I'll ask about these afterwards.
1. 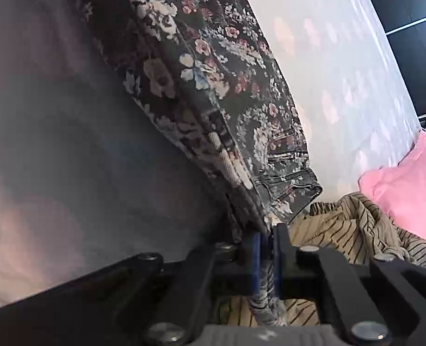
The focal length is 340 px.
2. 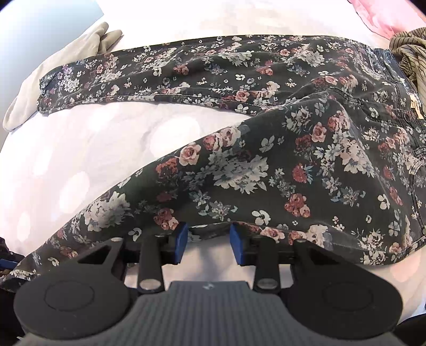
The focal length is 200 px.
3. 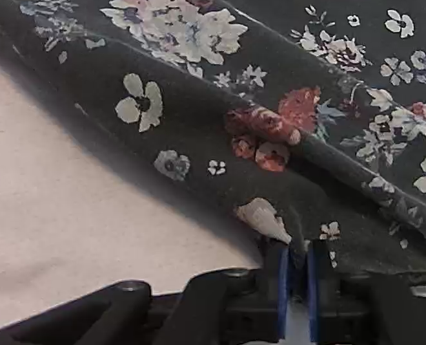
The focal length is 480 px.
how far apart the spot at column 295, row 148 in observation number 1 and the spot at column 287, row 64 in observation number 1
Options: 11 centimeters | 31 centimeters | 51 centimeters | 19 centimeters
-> 19 centimeters
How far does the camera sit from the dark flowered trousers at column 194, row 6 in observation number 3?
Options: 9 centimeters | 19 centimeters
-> 19 centimeters
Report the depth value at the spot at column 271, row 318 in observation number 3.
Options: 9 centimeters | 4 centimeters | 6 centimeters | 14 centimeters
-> 9 centimeters
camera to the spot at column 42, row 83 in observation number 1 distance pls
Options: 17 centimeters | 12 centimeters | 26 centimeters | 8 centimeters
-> 26 centimeters
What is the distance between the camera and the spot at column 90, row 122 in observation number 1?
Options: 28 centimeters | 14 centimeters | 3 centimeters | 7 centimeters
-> 28 centimeters
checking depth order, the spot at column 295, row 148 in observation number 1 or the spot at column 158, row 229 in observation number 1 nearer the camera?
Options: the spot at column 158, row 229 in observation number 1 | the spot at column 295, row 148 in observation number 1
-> the spot at column 158, row 229 in observation number 1
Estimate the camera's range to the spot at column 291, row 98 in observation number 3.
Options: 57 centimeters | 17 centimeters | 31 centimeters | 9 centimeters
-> 17 centimeters
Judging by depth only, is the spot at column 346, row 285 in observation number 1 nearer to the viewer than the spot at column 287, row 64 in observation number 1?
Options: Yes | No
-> Yes
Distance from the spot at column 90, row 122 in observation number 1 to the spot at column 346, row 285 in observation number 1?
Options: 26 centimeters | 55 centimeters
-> 26 centimeters
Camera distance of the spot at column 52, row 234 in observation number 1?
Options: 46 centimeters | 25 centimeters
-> 25 centimeters
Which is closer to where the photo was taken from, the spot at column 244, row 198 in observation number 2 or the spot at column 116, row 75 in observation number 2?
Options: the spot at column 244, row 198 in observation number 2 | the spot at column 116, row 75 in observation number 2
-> the spot at column 244, row 198 in observation number 2
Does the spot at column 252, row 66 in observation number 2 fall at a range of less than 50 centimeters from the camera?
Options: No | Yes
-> Yes
